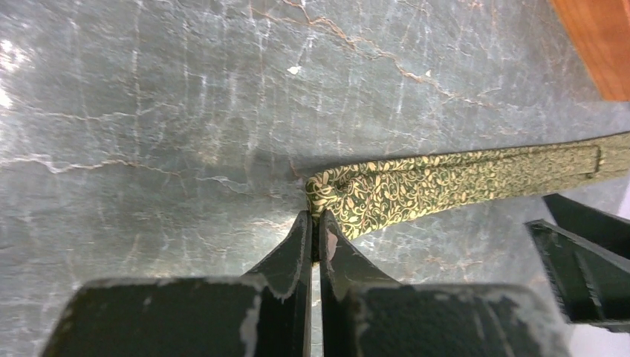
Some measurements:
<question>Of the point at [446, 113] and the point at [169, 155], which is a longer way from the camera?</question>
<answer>The point at [446, 113].</answer>
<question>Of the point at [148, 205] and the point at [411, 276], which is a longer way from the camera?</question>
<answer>The point at [411, 276].</answer>
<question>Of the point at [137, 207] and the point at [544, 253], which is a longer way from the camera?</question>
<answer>The point at [544, 253].</answer>
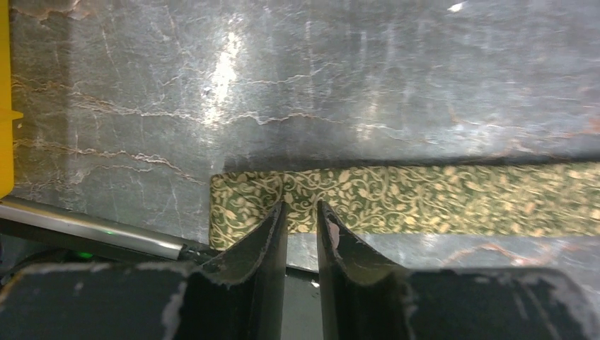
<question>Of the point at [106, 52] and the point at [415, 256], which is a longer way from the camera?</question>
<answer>The point at [415, 256].</answer>
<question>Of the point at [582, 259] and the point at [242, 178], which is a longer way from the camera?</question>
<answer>The point at [582, 259].</answer>
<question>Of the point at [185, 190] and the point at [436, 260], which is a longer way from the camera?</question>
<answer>The point at [436, 260].</answer>
